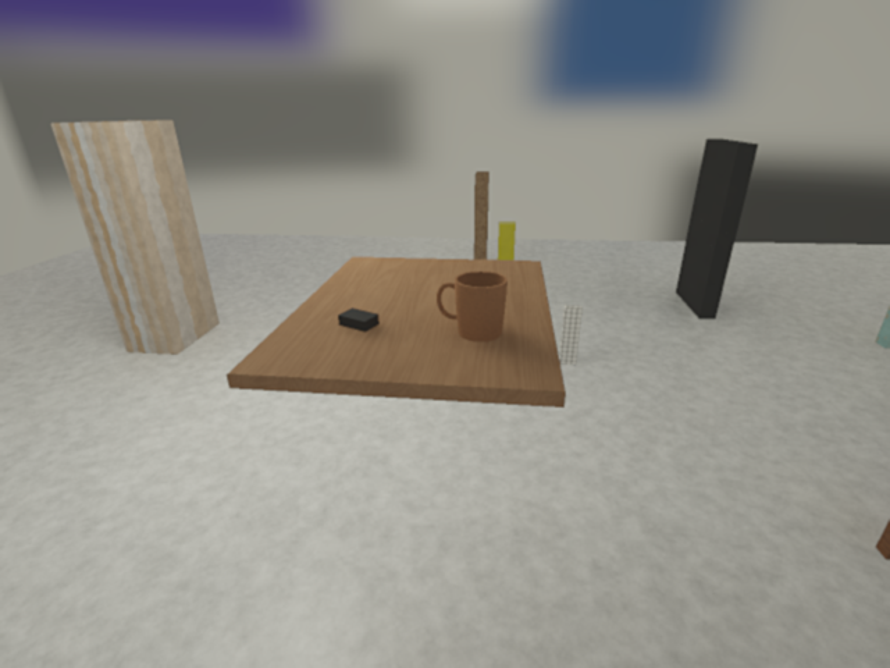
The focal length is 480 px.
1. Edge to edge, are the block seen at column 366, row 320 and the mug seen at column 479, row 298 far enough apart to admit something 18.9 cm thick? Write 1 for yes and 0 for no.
0
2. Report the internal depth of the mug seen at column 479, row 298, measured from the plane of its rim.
About 10.3 cm.
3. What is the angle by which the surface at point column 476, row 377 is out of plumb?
About 90 degrees.
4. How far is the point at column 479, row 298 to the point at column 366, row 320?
About 23.5 cm.
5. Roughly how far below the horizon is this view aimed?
About 25 degrees.
